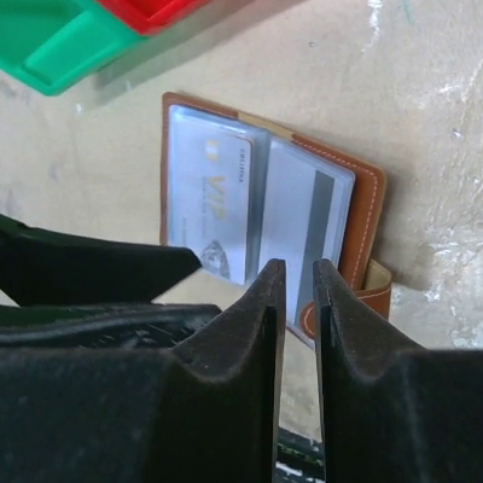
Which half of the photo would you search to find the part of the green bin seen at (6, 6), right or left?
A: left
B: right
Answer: A
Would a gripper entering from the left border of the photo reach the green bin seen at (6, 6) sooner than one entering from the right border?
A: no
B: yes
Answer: B
